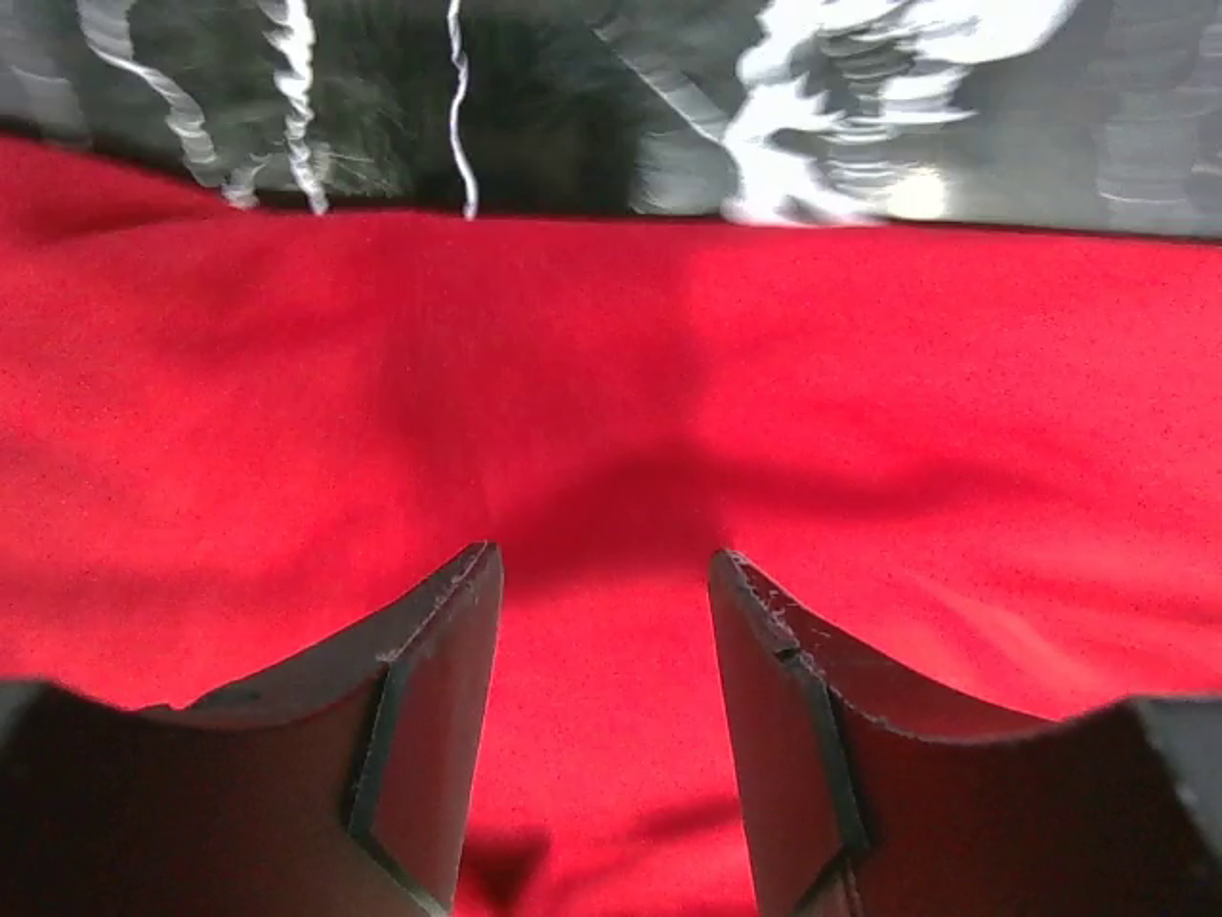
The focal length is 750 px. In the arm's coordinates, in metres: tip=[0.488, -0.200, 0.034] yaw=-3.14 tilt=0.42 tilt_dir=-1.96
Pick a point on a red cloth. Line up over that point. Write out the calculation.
Red cloth: at (951, 428)
Where the gripper would land: (596, 534)
Error right in the picture ≈ 0.082 m
Error up in the picture ≈ 0.018 m
Picture right, in the arm's axes = (cos(yaw), sin(yaw)) = (cos(-3.14), sin(-3.14)) = (-1.000, -0.002)
Picture up, in the arm's axes = (-sin(yaw), cos(yaw)) = (0.002, -1.000)
Move = error right × picture right + error up × picture up = 0.082 × (-1.000, -0.002) + 0.018 × (0.002, -1.000) = (-0.082, -0.018) m
Target = tip + move = (0.488, -0.200) + (-0.082, -0.018) = (0.406, -0.218) m
Length of the move = √((-0.082)² + (-0.018)²) = 0.084 m
Lined up to begin with (within 0.02 m)? 0.084 ≥ 0.02, so no
